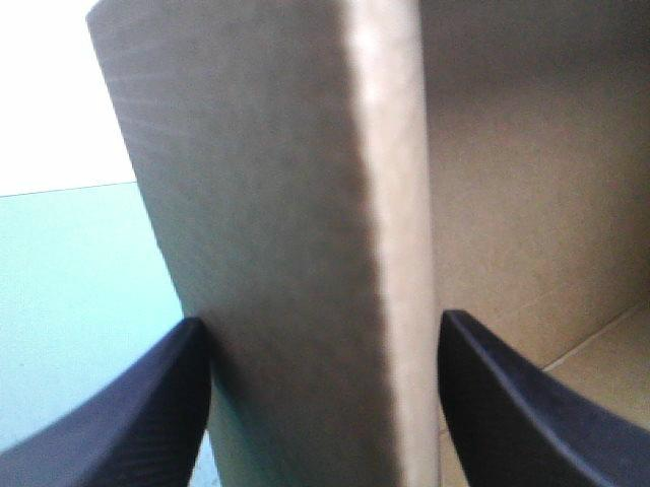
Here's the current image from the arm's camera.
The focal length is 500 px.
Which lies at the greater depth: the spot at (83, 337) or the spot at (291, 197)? spot at (83, 337)
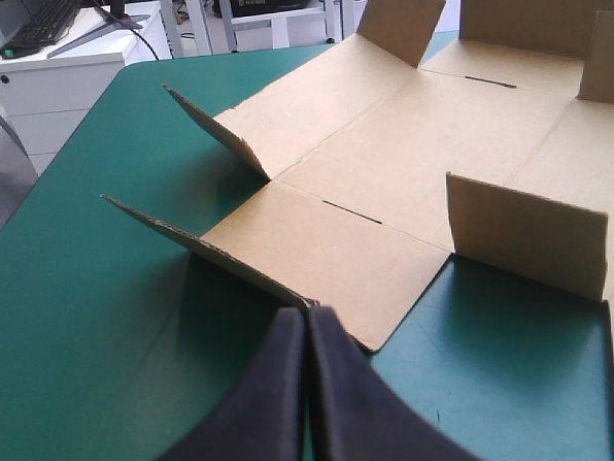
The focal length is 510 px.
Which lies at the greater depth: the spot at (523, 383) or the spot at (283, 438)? spot at (523, 383)
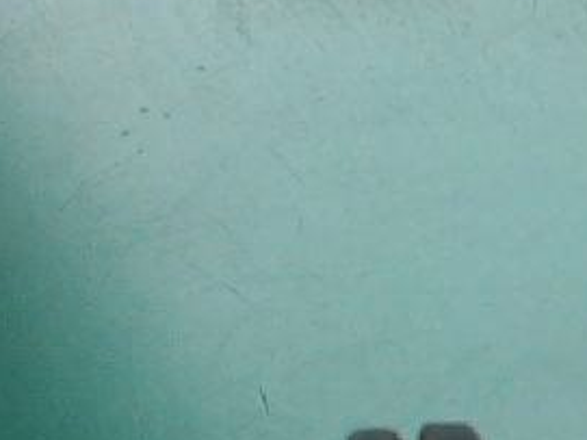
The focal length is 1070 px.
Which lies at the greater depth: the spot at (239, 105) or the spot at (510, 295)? spot at (239, 105)
